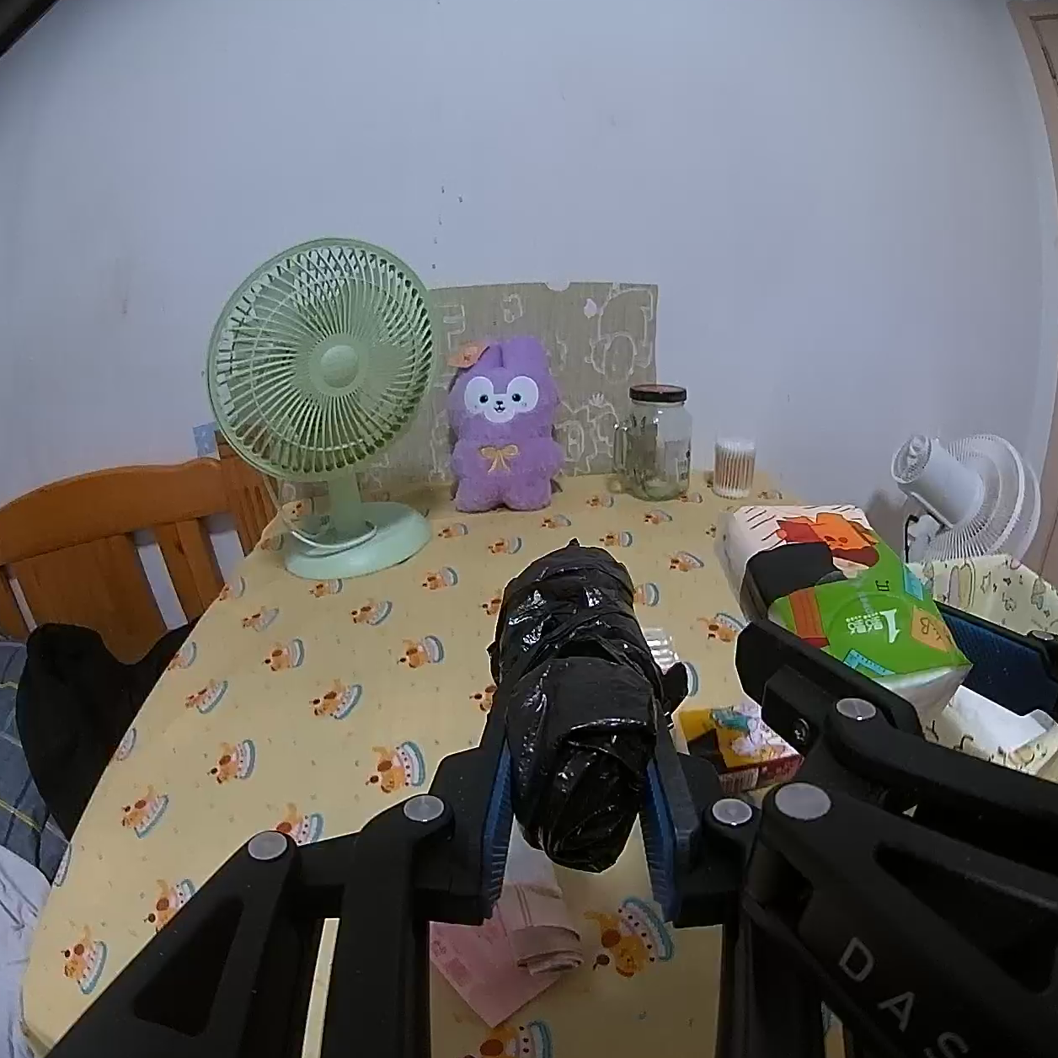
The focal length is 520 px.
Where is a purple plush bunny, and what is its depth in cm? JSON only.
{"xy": [502, 399], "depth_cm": 60.1}
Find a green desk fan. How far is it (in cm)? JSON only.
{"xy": [319, 369], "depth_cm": 36.2}
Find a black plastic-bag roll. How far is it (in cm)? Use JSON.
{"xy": [586, 700], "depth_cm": 9.7}
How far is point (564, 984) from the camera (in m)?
0.170
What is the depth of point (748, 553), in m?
0.140
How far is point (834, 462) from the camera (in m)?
0.814
